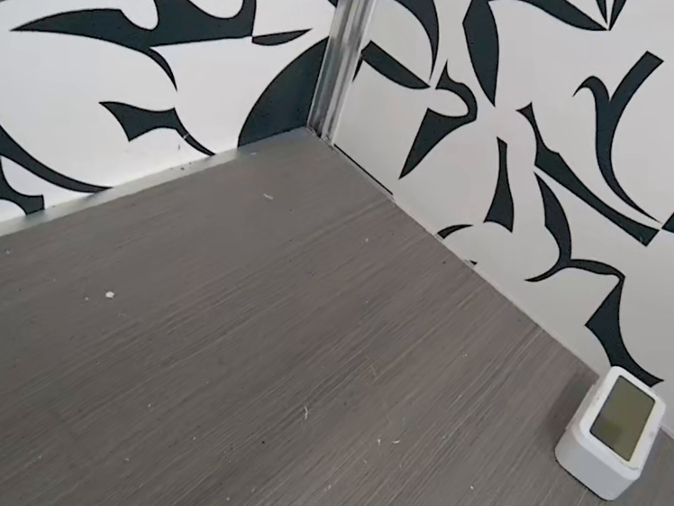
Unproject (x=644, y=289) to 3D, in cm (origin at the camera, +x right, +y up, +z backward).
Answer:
(37.5, -4.2, -70.7)

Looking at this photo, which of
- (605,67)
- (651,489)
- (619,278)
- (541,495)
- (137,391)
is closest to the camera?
(137,391)

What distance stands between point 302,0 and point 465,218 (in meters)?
0.336

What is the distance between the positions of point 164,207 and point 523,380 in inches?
17.40

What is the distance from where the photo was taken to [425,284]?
2.409ft

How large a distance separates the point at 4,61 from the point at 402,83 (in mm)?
480

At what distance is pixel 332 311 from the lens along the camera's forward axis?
655 millimetres

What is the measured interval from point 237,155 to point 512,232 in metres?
0.373

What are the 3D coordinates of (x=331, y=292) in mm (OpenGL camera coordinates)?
(-3, -44, -675)

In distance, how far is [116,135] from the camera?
689mm

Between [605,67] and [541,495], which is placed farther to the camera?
[605,67]

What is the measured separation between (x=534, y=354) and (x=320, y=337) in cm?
26.6

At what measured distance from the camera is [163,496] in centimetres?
45.9

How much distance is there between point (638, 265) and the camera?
70.6cm

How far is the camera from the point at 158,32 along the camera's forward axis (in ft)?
2.172

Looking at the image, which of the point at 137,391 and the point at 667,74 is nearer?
the point at 137,391

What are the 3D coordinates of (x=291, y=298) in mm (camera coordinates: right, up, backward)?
(-45, -48, -652)

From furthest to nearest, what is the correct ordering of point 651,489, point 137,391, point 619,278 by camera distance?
point 619,278
point 651,489
point 137,391

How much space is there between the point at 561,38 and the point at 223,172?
0.421 m

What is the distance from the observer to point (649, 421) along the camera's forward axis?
60.3 centimetres

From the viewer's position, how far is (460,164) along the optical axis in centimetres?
82.7

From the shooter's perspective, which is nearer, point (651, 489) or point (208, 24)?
point (651, 489)

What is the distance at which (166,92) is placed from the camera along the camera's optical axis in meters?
0.711
